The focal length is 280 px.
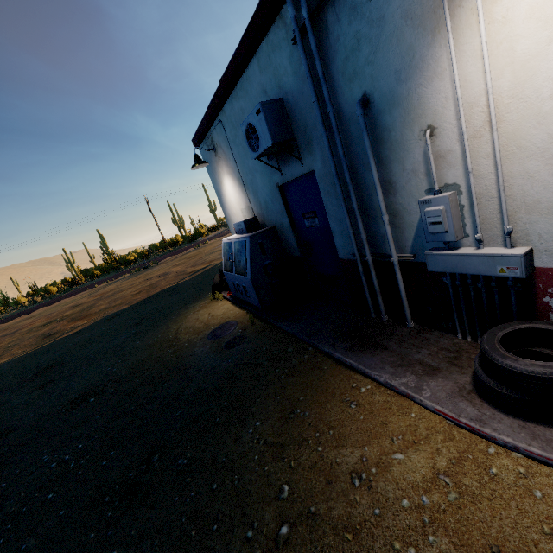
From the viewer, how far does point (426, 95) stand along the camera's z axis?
2326 millimetres

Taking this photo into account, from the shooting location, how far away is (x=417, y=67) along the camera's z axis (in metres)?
2.29

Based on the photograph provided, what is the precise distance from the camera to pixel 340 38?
2.78 metres

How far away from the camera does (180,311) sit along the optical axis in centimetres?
855

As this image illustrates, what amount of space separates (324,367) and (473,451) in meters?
1.69

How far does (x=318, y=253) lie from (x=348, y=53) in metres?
2.78

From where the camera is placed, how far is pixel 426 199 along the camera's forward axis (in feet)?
8.43

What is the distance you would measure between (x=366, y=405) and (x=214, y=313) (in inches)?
195

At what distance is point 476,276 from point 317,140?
96.9 inches

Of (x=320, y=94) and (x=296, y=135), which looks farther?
(x=296, y=135)

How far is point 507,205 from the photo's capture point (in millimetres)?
2156

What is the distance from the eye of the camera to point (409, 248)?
3.10 metres

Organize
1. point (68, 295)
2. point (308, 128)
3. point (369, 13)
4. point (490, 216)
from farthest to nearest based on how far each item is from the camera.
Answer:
point (68, 295) > point (308, 128) > point (369, 13) > point (490, 216)

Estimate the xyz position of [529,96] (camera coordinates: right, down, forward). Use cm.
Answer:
(166, -118, 181)

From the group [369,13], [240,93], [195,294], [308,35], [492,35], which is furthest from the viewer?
[195,294]

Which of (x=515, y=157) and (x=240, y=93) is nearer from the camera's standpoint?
(x=515, y=157)

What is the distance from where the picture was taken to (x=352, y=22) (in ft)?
8.54

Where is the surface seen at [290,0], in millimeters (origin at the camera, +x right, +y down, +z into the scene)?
(153, -2968, 2973)

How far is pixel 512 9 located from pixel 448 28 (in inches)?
14.7

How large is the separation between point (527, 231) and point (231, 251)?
5.24 metres

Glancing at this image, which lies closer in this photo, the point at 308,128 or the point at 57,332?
the point at 308,128

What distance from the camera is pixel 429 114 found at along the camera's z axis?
236cm

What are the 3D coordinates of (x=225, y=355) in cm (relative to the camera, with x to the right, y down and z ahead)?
(-85, 133, 464)
